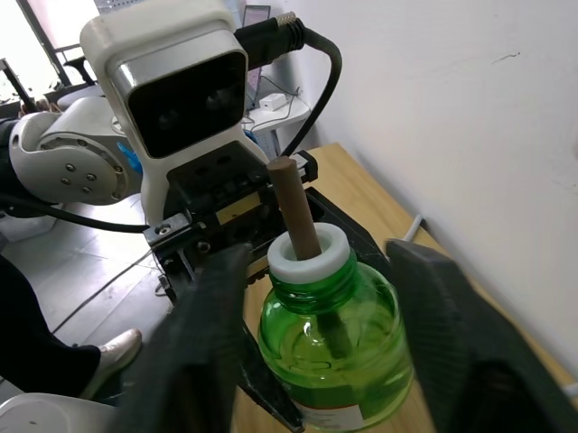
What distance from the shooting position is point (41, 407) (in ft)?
1.011

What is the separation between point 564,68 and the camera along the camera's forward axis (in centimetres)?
26.3

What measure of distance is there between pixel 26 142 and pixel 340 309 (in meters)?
0.225

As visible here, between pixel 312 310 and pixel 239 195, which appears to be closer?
pixel 312 310

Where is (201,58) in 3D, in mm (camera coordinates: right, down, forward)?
(-26, -47, 104)

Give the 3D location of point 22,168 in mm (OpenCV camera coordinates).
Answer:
(-167, -31, 218)

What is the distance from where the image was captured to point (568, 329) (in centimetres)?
34.3

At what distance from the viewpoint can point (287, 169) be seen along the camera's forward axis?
0.297ft

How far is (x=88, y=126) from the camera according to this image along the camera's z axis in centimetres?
21.4

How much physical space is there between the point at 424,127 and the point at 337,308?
0.425 meters

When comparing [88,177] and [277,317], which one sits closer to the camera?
[277,317]

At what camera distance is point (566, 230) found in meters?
0.307

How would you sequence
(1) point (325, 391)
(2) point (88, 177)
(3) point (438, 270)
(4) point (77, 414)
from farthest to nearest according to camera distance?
(4) point (77, 414) → (2) point (88, 177) → (1) point (325, 391) → (3) point (438, 270)

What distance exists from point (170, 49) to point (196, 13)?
0.015 m

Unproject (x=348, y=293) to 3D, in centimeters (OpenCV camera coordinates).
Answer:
(1.7, 2.2, 10.1)

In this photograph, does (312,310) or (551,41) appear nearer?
(312,310)

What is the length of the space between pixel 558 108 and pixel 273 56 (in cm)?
26.0

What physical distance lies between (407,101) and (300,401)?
459 millimetres

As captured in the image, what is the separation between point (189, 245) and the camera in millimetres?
141

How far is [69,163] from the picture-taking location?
21.8 centimetres

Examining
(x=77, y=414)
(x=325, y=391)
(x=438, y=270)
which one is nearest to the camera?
(x=438, y=270)

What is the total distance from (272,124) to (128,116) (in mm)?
820

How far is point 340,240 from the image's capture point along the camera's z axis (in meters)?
0.101
